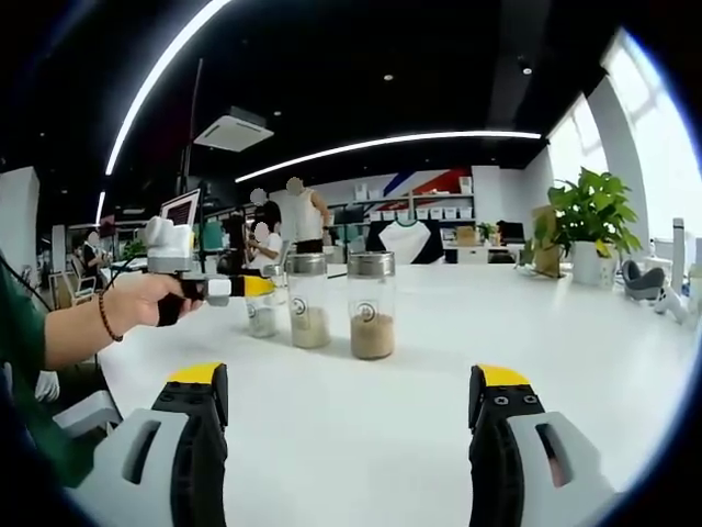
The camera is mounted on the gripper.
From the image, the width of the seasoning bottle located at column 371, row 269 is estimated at 5.1 cm.
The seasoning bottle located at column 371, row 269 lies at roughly 24.4 cm from the camera.
